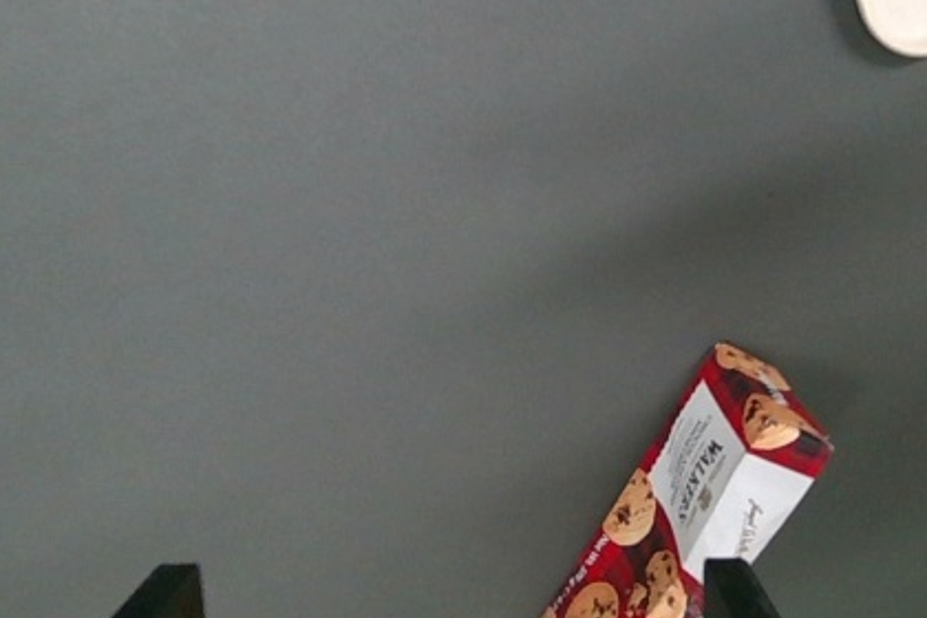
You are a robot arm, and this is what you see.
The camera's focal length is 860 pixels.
Q: Which half, bottom or top, does the box near (680,555) occupy after the frame is given a three-quarter turn clockwise?
A: Top
Q: Where should a robot be, left or right of the box near (680,555), to pull it away from the side edge of the picture it's nearest?
A: Left
